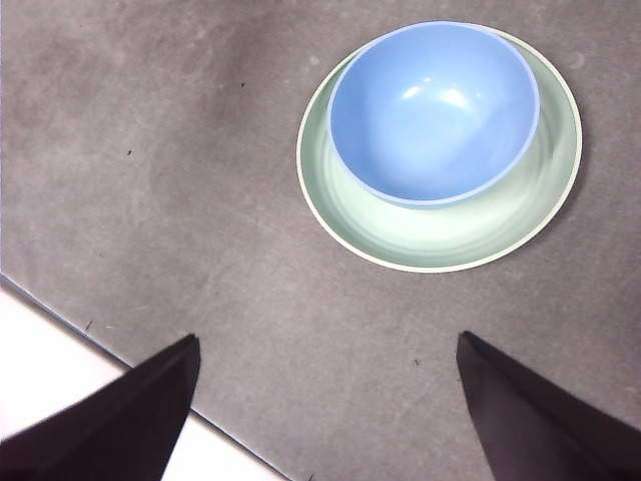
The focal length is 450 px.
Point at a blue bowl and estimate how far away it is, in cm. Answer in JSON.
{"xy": [433, 111], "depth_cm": 36.5}
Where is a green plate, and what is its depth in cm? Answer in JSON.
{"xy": [441, 233], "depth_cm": 33.0}
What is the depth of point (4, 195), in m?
0.435
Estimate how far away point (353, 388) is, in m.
0.314
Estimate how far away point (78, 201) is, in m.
0.413
